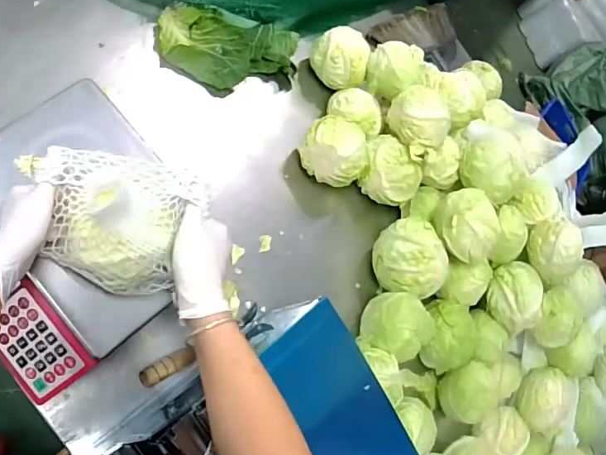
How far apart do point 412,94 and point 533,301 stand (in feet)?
1.374

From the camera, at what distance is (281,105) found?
35.76 inches

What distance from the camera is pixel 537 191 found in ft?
3.020

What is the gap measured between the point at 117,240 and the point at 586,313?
0.952 m

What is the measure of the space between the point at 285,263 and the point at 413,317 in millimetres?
224

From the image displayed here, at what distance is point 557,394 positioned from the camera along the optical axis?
0.866 m

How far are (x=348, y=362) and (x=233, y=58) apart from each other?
521 millimetres

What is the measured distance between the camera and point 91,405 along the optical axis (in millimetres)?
602

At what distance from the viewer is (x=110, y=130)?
614mm

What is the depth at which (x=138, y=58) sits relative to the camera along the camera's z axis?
2.540 feet

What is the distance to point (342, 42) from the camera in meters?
0.890

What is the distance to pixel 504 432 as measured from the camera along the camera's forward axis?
86.0cm

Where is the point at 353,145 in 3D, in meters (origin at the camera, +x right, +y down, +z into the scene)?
(0.086, -0.130, 0.815)

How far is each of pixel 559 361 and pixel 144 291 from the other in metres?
0.890

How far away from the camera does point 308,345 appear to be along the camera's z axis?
0.604 m

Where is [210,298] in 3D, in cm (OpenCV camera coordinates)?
(-9.1, 7.1, 49.6)

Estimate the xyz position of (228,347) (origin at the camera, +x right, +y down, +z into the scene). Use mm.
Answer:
(-68, 113, 470)

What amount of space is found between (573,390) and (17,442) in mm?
1363
